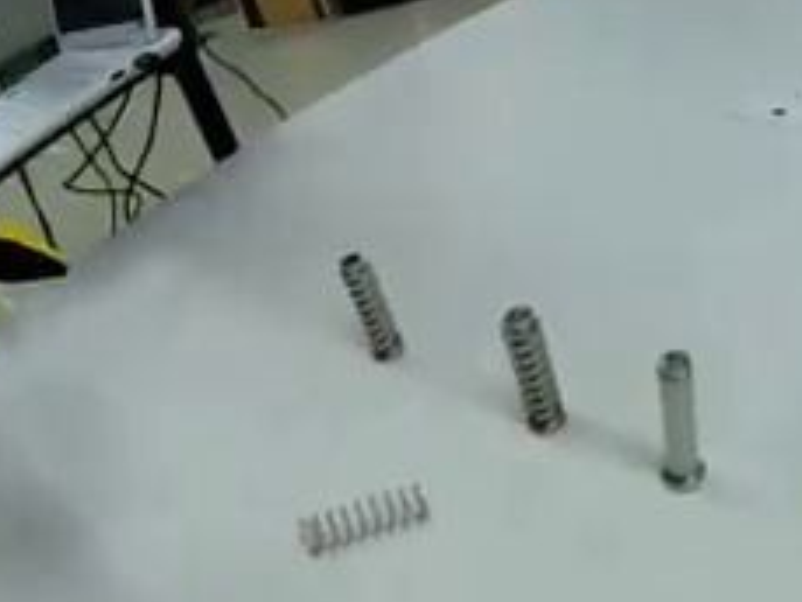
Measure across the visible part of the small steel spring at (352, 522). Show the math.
Actual span ≈ 5.4 cm
Endpoints: (301, 539), (424, 500)
Apparent span = √((424 − 301)² + (539 − 500)²) = 129 px
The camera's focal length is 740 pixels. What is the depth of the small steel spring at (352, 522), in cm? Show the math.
Depth = focal length × actual span / apparent span = 740 × 5.4 / 129 = 31.0 cm
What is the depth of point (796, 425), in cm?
27.2
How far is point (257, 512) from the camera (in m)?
0.322
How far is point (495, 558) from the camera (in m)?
0.270
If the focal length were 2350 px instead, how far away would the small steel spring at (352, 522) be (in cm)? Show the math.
Depth = focal length × actual span / apparent span = 2350 × 5.4 / 129 = 98.4 cm
